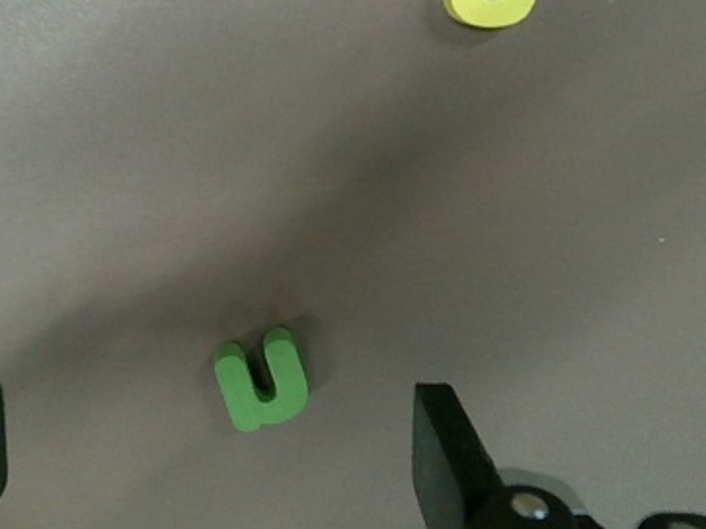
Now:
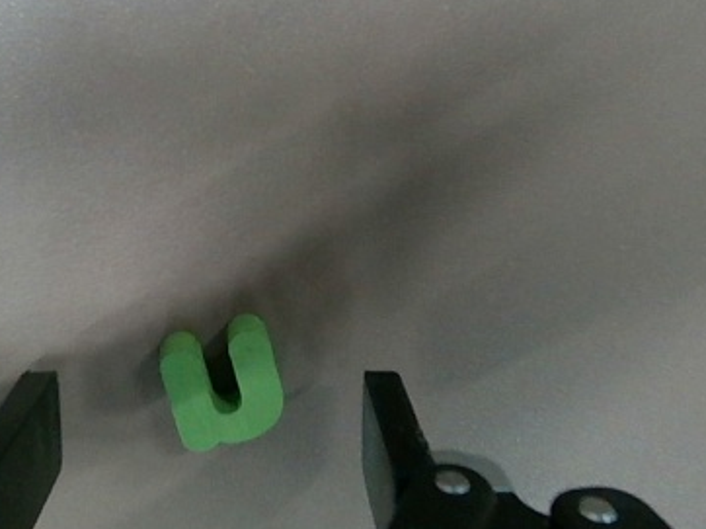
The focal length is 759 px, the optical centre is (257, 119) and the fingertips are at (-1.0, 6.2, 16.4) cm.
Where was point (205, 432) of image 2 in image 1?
[250, 416]
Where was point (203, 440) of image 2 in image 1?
[249, 422]
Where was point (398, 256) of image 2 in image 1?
[391, 277]
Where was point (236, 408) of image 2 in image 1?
[273, 398]
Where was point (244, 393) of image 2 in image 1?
[278, 386]
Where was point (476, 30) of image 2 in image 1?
[439, 102]
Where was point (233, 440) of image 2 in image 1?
[271, 422]
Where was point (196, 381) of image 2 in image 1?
[241, 379]
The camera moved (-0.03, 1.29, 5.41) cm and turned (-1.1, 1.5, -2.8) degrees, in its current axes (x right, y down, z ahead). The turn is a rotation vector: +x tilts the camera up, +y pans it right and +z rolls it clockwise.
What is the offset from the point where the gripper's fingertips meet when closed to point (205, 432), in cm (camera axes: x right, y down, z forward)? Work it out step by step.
In image 1: (250, 416)
Lens distortion: small
Corrected for the turn = (250, 416) rotated by (1.1, -1.5, 2.8) degrees = (216, 398)
Disparity in y = 398 - 432 = -34 px
Pixels from centre = 398 - 119 = 279 px
Depth = (focal length * move down - pixels from centre * move ahead) / disparity = (759 * 1.29 - 279 * 5.41) / (-34) = (979.11 - 1509.39) / (-34) = -530.28 / (-34) = 15.6 cm
Right of the camera = (x - centre x) * depth / focal length = (205 - 257) * 15.6 / 759 = -1.1 cm
Down from the camera = (y - centre y) * depth / focal length = (432 - 119) * 15.6 / 759 = 6.4 cm
From the fingertips = (right, down, depth) - fingertips = (-1.1, 6.4, 15.6) - (-1.0, 6.2, 16.4) = (-0.1, 0.2, -0.8) cm
Would closing now pinch that exact spot? yes
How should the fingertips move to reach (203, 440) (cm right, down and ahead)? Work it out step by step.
In image 1: (249, 422)
Lens distortion: small
Corrected for the turn = (249, 422) rotated by (1.1, -1.5, 2.8) degrees = (215, 404)
Disparity in y = 404 - 440 = -36 px
Pixels from centre = 404 - 119 = 285 px
Depth = (focal length * move down - pixels from centre * move ahead) / disparity = (759 * 1.29 - 285 * 5.41) / (-36) = (979.11 - 1541.85) / (-36) = -562.74 / (-36) = 15.6 cm
Right of the camera = (x - centre x) * depth / focal length = (203 - 257) * 15.6 / 759 = -1.1 cm
Down from the camera = (y - centre y) * depth / focal length = (440 - 119) * 15.6 / 759 = 6.6 cm
From the fingertips = (right, down, depth) - fingertips = (-1.1, 6.6, 15.6) - (-1.0, 6.2, 16.4) = (-0.1, 0.4, -0.8) cm
Would closing now pinch that exact spot? yes
